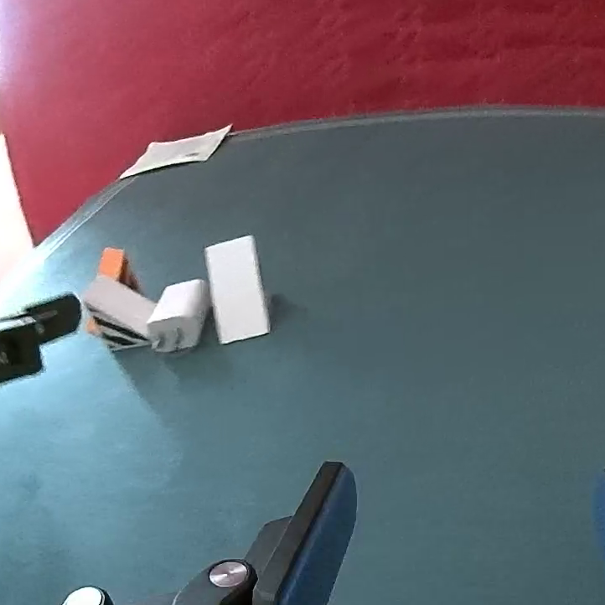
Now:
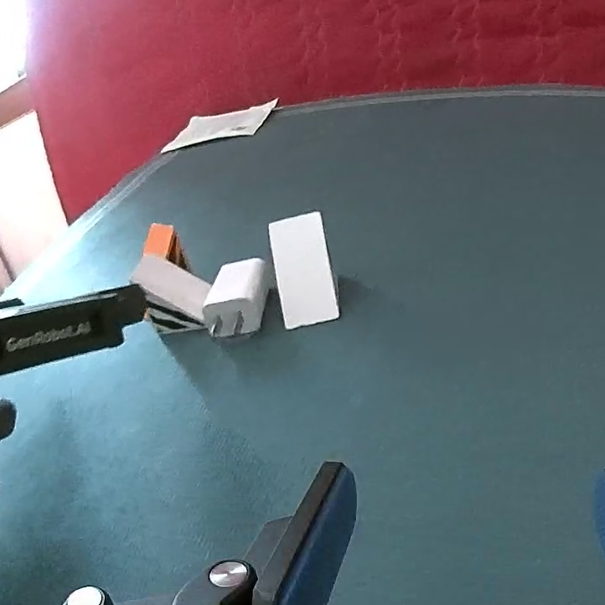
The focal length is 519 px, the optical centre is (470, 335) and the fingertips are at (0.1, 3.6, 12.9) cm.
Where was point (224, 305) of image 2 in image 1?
[166, 322]
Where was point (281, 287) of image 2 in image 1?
[218, 306]
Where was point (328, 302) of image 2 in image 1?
[259, 319]
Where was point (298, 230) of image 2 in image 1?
[233, 253]
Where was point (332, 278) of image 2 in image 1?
[262, 297]
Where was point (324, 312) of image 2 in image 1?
[255, 328]
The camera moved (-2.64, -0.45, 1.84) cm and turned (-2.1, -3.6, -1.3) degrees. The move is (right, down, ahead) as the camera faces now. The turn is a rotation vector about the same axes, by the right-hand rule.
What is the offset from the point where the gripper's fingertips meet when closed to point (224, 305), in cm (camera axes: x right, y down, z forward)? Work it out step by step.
Match in image 1: (166, 322)
Lens distortion: too large to triangulate
Estimated depth ~ 24.1 cm
Right of the camera ~ -12.4 cm
Down from the camera ~ -1.5 cm
Offset = (right, down, depth) - fingertips = (-12.4, -1.5, 24.1) - (0.1, 3.6, 12.9) = (-12.5, -5.1, 11.2) cm
Would closing now pinch that exact spot? no
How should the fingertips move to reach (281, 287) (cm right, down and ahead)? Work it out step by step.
Match in image 1: (218, 306)
Lens distortion: too large to triangulate
Estimated depth ~ 25.8 cm
Right of the camera ~ -9.9 cm
Down from the camera ~ -2.5 cm
Offset = (right, down, depth) - fingertips = (-9.9, -2.5, 25.8) - (0.1, 3.6, 12.9) = (-10.0, -6.1, 12.9) cm
Would closing now pinch that exact spot? no
